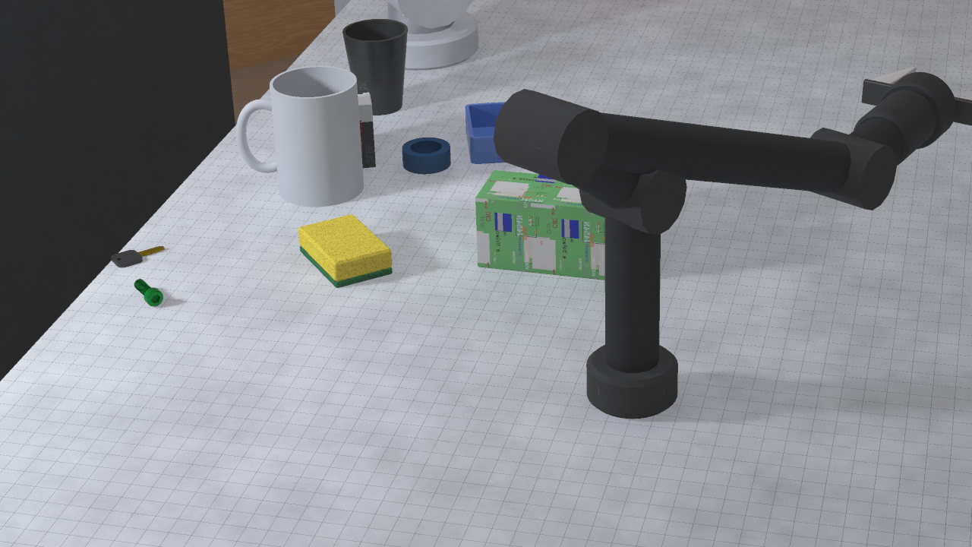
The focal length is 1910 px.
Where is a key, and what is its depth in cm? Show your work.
Position in the image: (133, 257)
Edge pixels: (113, 262), (164, 248)
Size in pixels = sqrt((164 - 113)**2 + (262 - 248)**2) = 53 px
True size ~ 5.0 cm
Distance from the camera = focal length * true size / size in pixels = 1910 * 5.0 / 53 = 180.2 cm
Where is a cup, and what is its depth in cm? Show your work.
Position in the image: (379, 60)
Edge pixels: (375, 19), (375, 115)
Size in pixels = 115 - 19 = 96 px
True size ~ 10.6 cm
Distance from the camera = focal length * true size / size in pixels = 1910 * 10.6 / 96 = 210.9 cm
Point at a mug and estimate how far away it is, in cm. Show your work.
Position in the image: (311, 135)
Edge pixels: (293, 69), (303, 205)
Size in pixels = sqrt((303 - 293)**2 + (205 - 69)**2) = 136 px
True size ~ 13.6 cm
Distance from the camera = focal length * true size / size in pixels = 1910 * 13.6 / 136 = 191.0 cm
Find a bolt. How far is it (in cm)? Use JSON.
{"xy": [149, 293], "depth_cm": 168.6}
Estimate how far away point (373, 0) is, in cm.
239.2
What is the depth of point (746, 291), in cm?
168.4
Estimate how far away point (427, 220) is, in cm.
183.0
